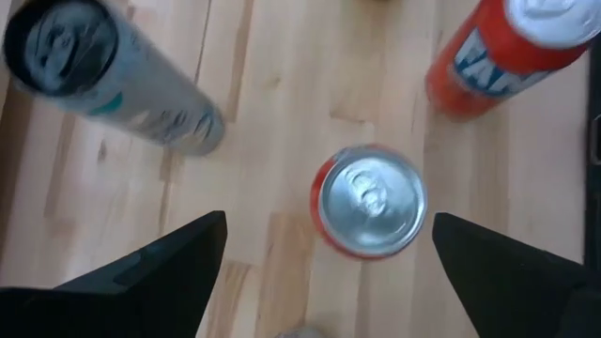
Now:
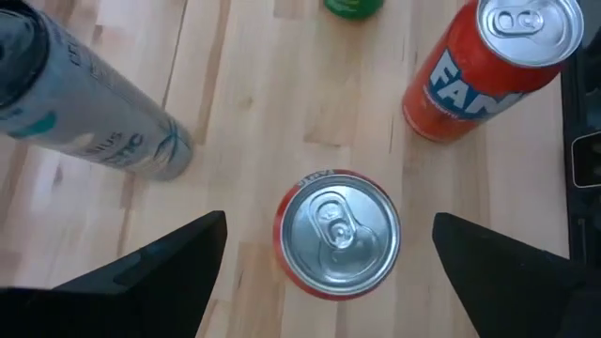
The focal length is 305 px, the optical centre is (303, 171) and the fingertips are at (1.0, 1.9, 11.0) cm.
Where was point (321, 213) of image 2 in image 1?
[356, 183]
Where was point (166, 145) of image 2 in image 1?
[204, 123]
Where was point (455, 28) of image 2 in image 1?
[484, 7]
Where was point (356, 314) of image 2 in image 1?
[378, 276]
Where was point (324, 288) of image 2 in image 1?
[356, 250]
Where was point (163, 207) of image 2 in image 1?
[200, 180]
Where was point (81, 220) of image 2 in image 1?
[125, 192]
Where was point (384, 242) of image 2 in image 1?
[411, 210]
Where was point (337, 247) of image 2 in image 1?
[370, 213]
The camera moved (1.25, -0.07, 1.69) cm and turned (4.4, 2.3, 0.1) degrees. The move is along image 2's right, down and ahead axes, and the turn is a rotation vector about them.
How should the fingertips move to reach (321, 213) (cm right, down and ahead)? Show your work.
In image 1: (356, 183)
Lens distortion: small
Without the rotation = (356, 183) rotated by (-4.4, -2.3, -0.1) degrees = (344, 206)
Shift in x = 344 - 321 = 23 px
Pixels from centre = 344 - 303 = 41 px
Depth = (focal length * move right - pixels from centre * move ahead) / shift = (305 * 1.25 - 41 * 1.69) / 23 = (381.25 - 69.29) / 23 = 311.96 / 23 = 13.6 cm
Right of the camera = (x - centre x) * depth / focal length = (321 - 303) * 13.6 / 305 = 0.8 cm
Down from the camera = (y - centre y) * depth / focal length = (213 - 171) * 13.6 / 305 = 1.9 cm
Offset = (right, down, depth) - fingertips = (0.8, 1.9, 13.6) - (1.0, 1.9, 11.0) = (-0.2, 0.0, 2.6) cm
Between the fingers? no
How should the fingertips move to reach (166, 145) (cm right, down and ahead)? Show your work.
In image 1: (204, 123)
Lens distortion: small
Without the rotation = (204, 123) rotated by (-4.4, -2.3, -0.1) degrees = (191, 146)
Shift in x = 191 - 166 = 25 px
Pixels from centre = 191 - 303 = -112 px
Depth = (focal length * move right - pixels from centre * move ahead) / shift = (305 * 1.25 - (-112) * 1.69) / 25 = (381.25 - (-189.28)) / 25 = 570.53 / 25 = 22.8 cm
Right of the camera = (x - centre x) * depth / focal length = (166 - 303) * 22.8 / 305 = -10.2 cm
Down from the camera = (y - centre y) * depth / focal length = (145 - 171) * 22.8 / 305 = -1.9 cm
Offset = (right, down, depth) - fingertips = (-10.2, -1.9, 22.8) - (1.0, 1.9, 11.0) = (-11.2, -3.8, 11.8) cm
Between the fingers? no
